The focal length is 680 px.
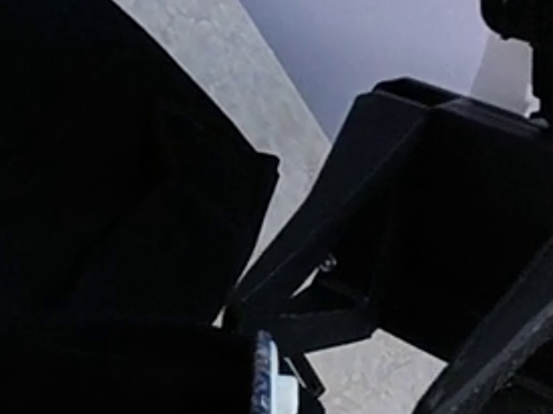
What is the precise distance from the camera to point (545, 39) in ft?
0.482

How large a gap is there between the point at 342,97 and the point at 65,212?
479mm

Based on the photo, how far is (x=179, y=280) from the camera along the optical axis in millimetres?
463

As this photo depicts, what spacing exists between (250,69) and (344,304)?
57.3cm

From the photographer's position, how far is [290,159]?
0.689 metres

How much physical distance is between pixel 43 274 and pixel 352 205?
0.284 m

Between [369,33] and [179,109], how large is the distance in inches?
13.33

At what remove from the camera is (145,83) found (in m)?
0.524

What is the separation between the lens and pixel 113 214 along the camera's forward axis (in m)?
0.454

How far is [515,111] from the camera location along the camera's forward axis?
0.588 feet

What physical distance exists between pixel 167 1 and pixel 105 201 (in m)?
0.285

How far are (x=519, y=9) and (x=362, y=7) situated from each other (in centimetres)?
67.2

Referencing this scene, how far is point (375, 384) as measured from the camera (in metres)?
0.609

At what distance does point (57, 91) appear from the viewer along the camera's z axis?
1.520 ft

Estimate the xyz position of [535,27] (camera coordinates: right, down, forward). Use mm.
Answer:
(59, -39, 147)

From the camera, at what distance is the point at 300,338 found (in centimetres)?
16.4

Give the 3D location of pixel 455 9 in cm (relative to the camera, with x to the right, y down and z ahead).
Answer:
(20.0, -21.4, 73.9)

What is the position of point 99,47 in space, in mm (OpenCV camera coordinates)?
(-132, -118, 505)
